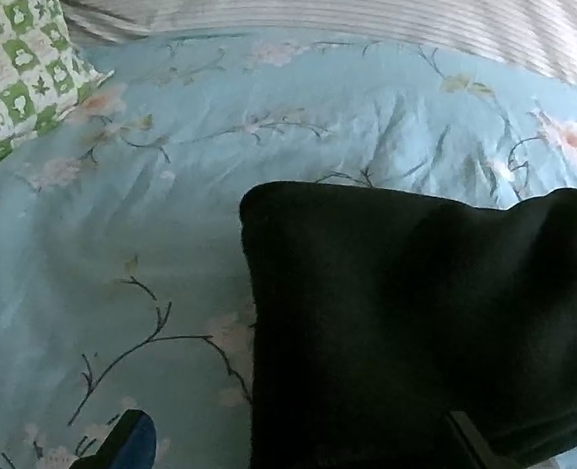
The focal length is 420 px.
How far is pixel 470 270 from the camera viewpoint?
184 millimetres

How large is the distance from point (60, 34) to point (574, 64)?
775 millimetres

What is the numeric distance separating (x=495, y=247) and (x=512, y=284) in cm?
2.1

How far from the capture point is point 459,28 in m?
0.55

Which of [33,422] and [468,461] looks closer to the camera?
[468,461]

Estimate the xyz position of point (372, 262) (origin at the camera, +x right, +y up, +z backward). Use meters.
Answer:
(0.039, -0.013, -0.196)

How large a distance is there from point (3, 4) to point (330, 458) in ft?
1.90

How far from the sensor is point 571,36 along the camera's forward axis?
1.693 ft

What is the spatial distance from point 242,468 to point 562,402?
0.498ft

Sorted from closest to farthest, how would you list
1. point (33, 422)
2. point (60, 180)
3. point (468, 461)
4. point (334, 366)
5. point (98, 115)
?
1. point (468, 461)
2. point (334, 366)
3. point (33, 422)
4. point (60, 180)
5. point (98, 115)

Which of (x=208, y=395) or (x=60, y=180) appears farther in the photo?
(x=60, y=180)

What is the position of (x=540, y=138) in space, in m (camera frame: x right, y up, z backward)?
(0.313, 0.133, -0.453)

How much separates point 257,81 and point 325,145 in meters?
0.16

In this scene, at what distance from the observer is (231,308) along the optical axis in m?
0.25

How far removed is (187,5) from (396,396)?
24.61 inches

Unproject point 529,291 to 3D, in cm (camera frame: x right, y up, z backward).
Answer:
(11.5, -2.4, -17.7)

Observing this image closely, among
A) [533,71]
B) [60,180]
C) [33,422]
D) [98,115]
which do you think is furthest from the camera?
[533,71]

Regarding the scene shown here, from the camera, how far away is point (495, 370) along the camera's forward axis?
15.4cm

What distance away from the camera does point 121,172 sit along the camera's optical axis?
1.196ft

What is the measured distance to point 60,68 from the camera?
0.46 metres

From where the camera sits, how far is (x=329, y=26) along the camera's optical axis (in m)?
0.58

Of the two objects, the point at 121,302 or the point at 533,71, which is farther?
the point at 533,71

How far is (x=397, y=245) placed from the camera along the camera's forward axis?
202 mm
